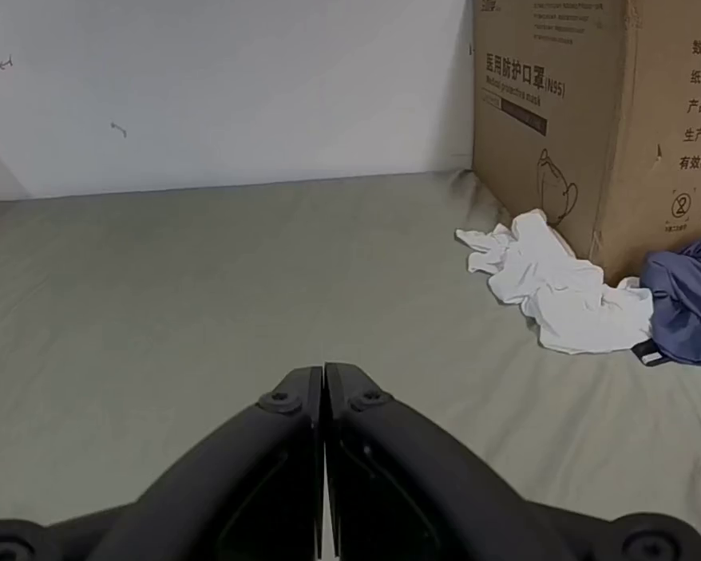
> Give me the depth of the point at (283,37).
Its depth is about 37.5 in.
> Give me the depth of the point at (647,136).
Its depth is about 20.0 in.
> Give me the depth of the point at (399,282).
Its depth is about 28.2 in.
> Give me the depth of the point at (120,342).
Its depth is about 23.3 in.
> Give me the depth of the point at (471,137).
Its depth is about 44.2 in.
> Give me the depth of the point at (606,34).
Its depth is about 18.7 in.
